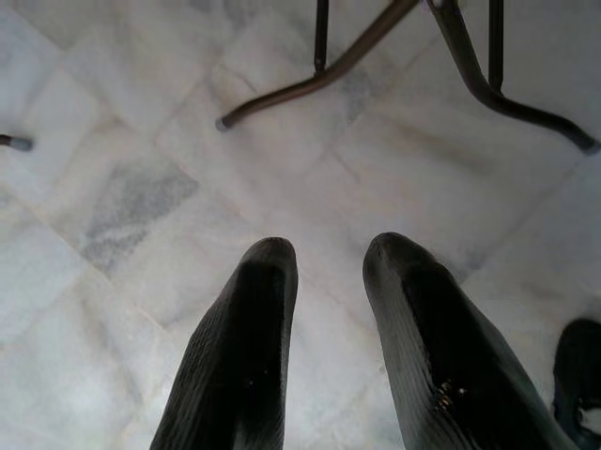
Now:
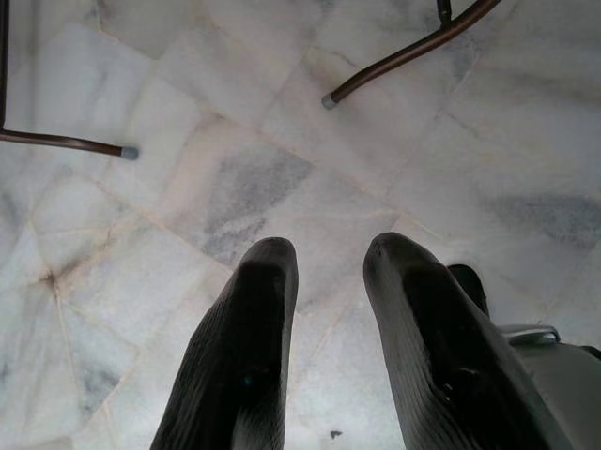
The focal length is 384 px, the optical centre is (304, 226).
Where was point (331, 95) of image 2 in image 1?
[224, 118]
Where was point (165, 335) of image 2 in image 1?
[33, 334]
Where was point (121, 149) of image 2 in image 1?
[11, 139]
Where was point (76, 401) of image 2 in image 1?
out of view
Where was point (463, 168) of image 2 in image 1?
[339, 210]
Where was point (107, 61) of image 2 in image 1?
[13, 42]
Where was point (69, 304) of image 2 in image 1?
out of view
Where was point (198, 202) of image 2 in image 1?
[84, 205]
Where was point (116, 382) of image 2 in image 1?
out of view
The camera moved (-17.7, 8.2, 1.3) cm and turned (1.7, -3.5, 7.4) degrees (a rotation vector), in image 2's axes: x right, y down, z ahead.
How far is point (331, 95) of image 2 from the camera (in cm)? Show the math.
Match in image 1: (224, 118)
Lens distortion: small
With the camera's turn undone = (224, 118) rotated by (-1.7, 3.5, -7.4) degrees = (236, 141)
Disparity in x = 236 - 331 = -95 px
Pixels from centre = 236 - 304 = -68 px
Depth = (focal length * move right - pixels from centre * move ahead) / disparity = (384 * (-17.7) - (-68) * 1.3) / (-95) = (-6796.8 - (-88.4)) / (-95) = -6708.4 / (-95) = 70.6 cm
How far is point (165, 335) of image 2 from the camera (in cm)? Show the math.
Match in image 1: (33, 334)
Lens distortion: small
With the camera's turn undone = (33, 334) rotated by (-1.7, 3.5, -7.4) degrees = (80, 374)
Disparity in x = 80 - 165 = -85 px
Pixels from centre = 80 - 304 = -224 px
Depth = (focal length * move right - pixels from centre * move ahead) / disparity = (384 * (-17.7) - (-224) * 1.3) / (-85) = (-6796.8 - (-291.2)) / (-85) = -6505.6 / (-85) = 76.5 cm
